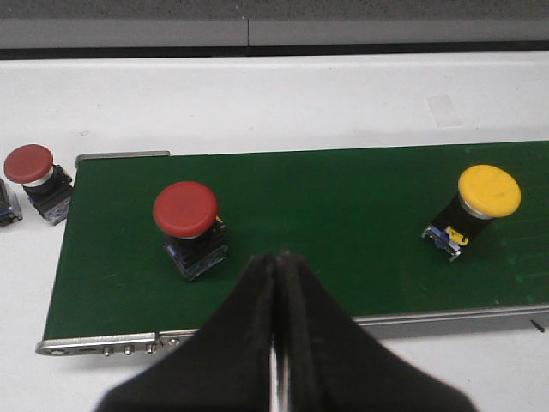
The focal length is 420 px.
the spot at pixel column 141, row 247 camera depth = 31.6 cm
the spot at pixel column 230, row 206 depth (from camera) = 33.8 cm
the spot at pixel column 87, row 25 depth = 48.0 cm
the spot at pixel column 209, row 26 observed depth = 49.1 cm
